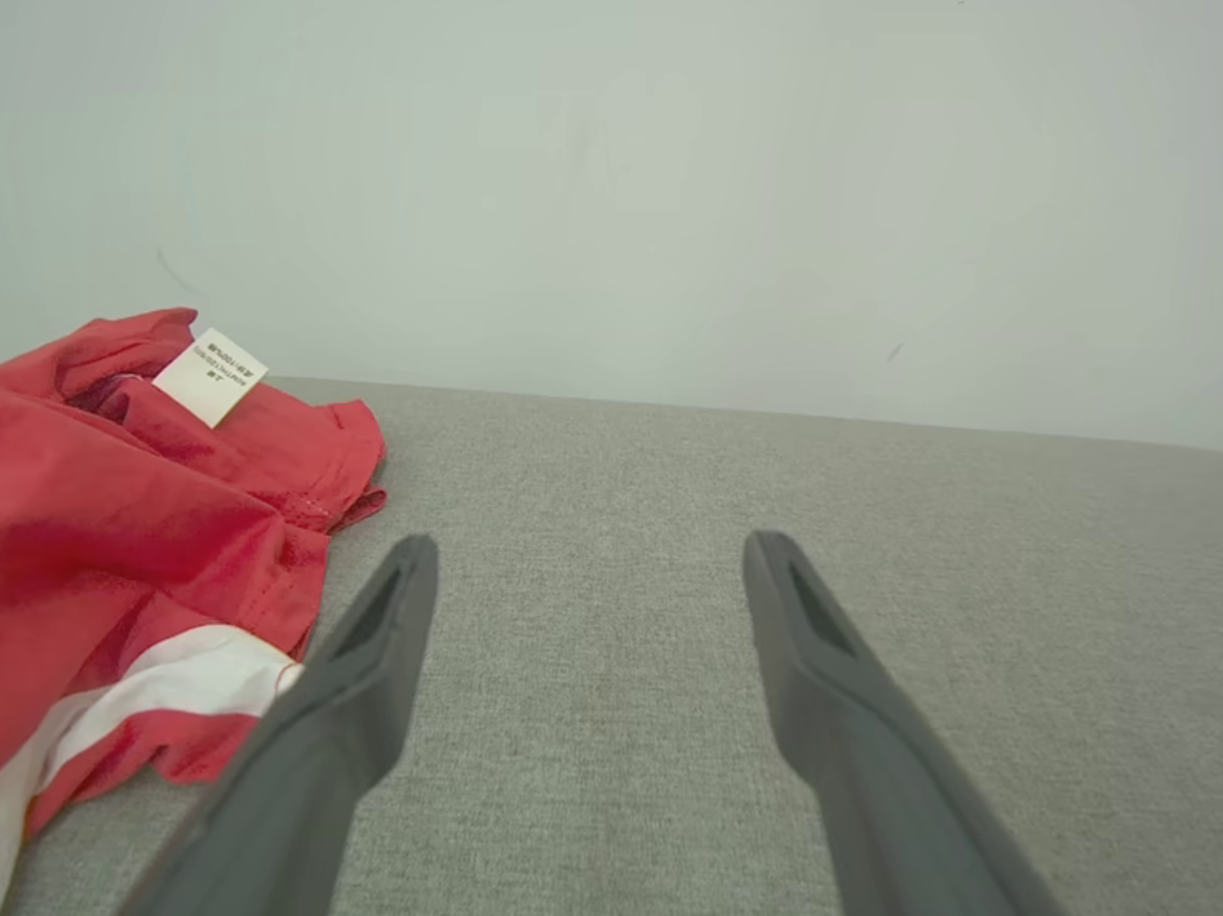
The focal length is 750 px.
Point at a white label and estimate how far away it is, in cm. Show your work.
Position in the image: (211, 376)
Endpoints: (182, 405), (239, 346)
Size in the image = √((239 - 182)² + (405 - 346)²) = 82 px
True size ≈ 3.2 cm
Depth = focal length · true size / size in the image = 750 · 3.2 / 82 = 29.3 cm
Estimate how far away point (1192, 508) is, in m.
0.38
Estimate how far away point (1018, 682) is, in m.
0.26
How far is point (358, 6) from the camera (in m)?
0.52
